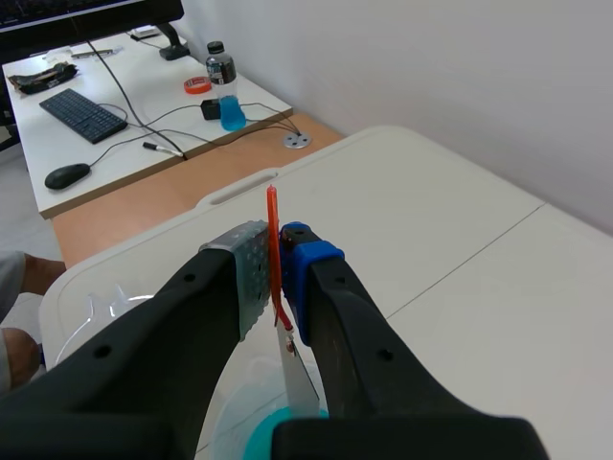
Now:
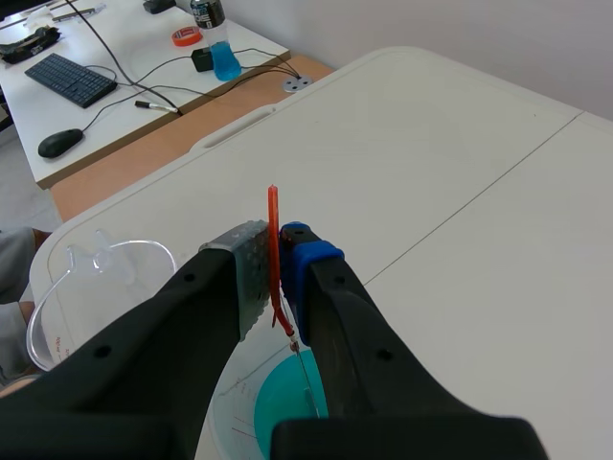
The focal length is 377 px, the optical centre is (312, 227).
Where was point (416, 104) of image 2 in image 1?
[404, 181]
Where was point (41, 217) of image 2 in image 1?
[31, 240]
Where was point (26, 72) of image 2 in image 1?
[40, 104]
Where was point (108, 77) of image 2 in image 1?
[120, 116]
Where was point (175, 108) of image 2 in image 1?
[181, 153]
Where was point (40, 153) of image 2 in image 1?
[46, 184]
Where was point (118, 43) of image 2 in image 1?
[132, 85]
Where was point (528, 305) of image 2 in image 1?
[490, 375]
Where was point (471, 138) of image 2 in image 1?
[450, 217]
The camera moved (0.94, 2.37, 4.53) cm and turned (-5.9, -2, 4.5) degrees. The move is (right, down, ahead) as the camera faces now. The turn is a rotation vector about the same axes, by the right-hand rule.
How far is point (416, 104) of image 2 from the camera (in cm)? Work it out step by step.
In image 1: (404, 181)
Lens distortion: small
Corrected for the turn = (404, 181) rotated by (5.9, 2, -4.5) degrees = (414, 133)
Disparity in y = 133 - 104 = 29 px
Pixels from centre = 133 - 227 = -94 px
Depth = (focal length * move down - pixels from centre * move ahead) / disparity = (377 * 2.37 - (-94) * 4.53) / 29 = (893.49 - (-425.82)) / 29 = 1319.31 / 29 = 45.5 cm
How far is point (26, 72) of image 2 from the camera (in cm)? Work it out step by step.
In image 1: (40, 104)
Lens distortion: small
Corrected for the turn = (40, 104) rotated by (5.9, 2, -4.5) degrees = (40, 85)
Disparity in x = 40 - 26 = 14 px
Pixels from centre = 40 - 312 = -272 px
Depth = (focal length * move right - pixels from centre * move ahead) / disparity = (377 * 0.94 - (-272) * 4.53) / 14 = (354.38 - (-1232.16)) / 14 = 1586.54 / 14 = 113.3 cm
